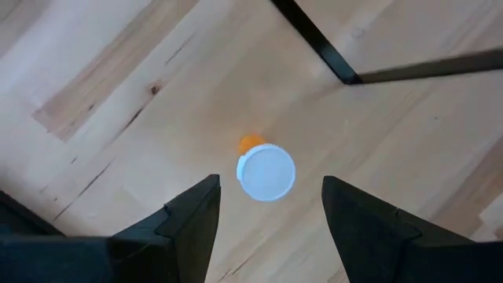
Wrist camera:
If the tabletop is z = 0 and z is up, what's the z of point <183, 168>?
~0.0 cm.
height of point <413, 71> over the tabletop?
~5.9 cm.
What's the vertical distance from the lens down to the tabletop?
~16.7 cm.
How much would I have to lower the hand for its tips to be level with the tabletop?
~6.4 cm.
